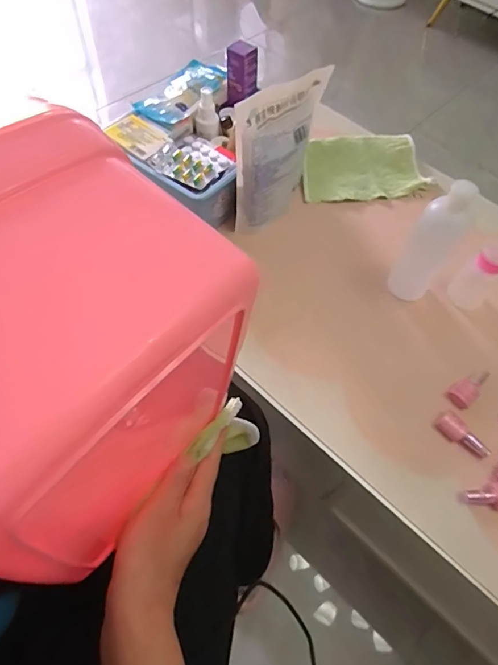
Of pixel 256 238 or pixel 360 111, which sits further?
pixel 360 111

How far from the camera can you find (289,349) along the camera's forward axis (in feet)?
2.28

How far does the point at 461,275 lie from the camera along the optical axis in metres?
0.68

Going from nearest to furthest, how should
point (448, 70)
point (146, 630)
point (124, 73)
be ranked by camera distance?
point (146, 630) → point (124, 73) → point (448, 70)

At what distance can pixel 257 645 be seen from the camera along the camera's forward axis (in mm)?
782

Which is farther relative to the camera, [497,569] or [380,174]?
[380,174]

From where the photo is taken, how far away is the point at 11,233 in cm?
20.2

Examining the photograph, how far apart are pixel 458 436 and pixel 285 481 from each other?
0.37 metres

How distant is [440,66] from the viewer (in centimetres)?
201.5

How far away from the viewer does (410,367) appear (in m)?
0.67

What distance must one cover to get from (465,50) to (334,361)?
2.00m

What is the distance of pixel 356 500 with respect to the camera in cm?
84.8

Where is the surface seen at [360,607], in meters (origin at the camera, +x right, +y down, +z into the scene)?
(0.207, 0.510, 0.829)

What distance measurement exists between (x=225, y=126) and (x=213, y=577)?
0.68m

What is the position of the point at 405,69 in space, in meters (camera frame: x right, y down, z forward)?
(0.755, -1.272, 2.105)

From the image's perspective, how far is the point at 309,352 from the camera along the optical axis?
2.278 ft

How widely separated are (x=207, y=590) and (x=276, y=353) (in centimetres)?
35.4

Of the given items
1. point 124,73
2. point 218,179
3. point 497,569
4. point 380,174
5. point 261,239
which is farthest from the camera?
point 124,73

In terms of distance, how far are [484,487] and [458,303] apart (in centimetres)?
28.1

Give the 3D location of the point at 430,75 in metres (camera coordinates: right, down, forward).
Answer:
(0.852, -1.208, 2.049)

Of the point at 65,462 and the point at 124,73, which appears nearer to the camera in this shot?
the point at 65,462

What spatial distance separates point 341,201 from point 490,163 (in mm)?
1289

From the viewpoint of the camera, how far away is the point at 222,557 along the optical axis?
422 mm
